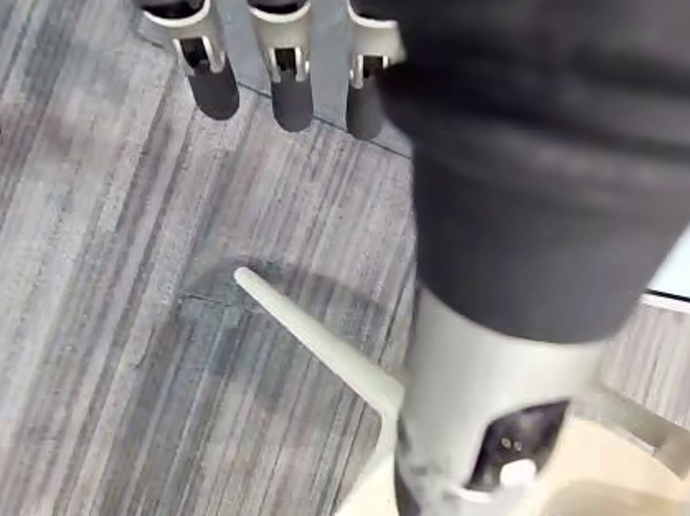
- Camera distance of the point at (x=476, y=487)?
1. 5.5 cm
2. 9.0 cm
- 2
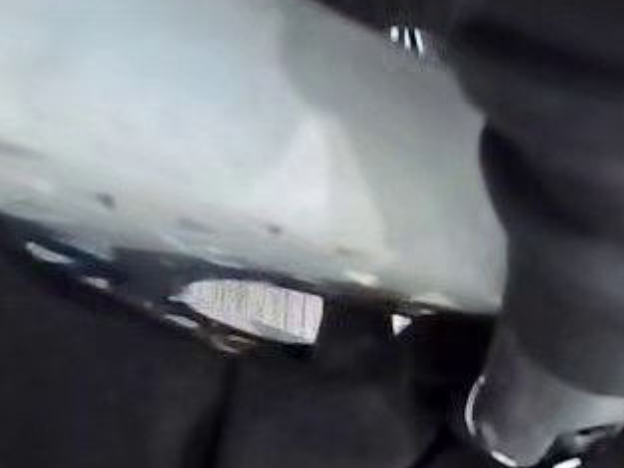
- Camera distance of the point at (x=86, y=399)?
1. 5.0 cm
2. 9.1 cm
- 2
